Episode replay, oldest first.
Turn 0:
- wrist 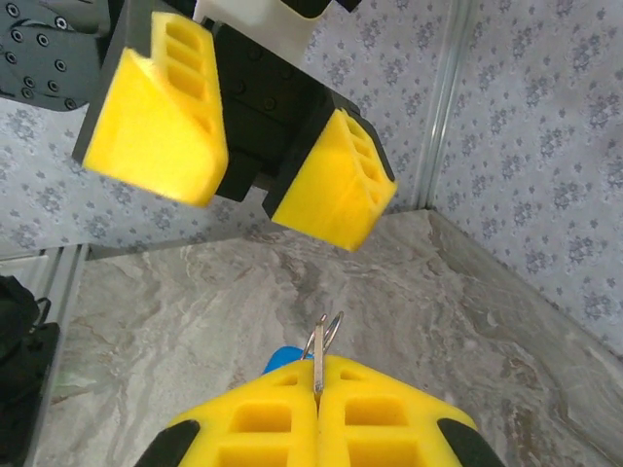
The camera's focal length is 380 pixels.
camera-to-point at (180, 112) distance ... 3.5 inches
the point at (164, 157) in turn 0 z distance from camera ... 3.6 inches
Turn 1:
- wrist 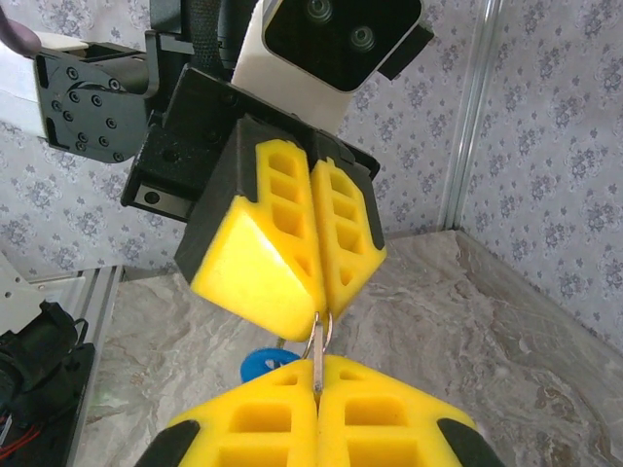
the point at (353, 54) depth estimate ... 5.2 inches
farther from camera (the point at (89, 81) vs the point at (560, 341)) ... the point at (560, 341)
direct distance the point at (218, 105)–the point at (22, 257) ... 29.1 inches
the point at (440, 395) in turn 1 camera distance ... 19.2 inches
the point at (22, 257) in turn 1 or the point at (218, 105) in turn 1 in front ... the point at (218, 105) in turn 1
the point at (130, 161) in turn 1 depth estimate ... 25.7 inches
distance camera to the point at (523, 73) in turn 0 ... 24.8 inches
